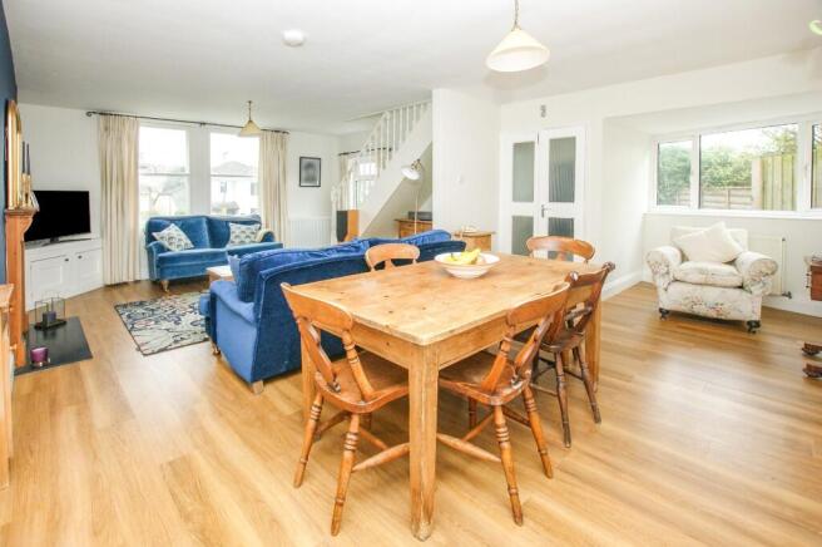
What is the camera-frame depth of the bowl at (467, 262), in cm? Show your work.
Edges: (437, 262), (499, 257)
Actual size parallel to the image plane ~ 36.0 cm
Size in pixels = sqrt((499 - 437)**2 + (262 - 257)**2) = 62 px
Focal length ~ 340 px
Distance = focal length * actual size / size in pixels = 340 * 36.0 / 62 = 197.4 cm
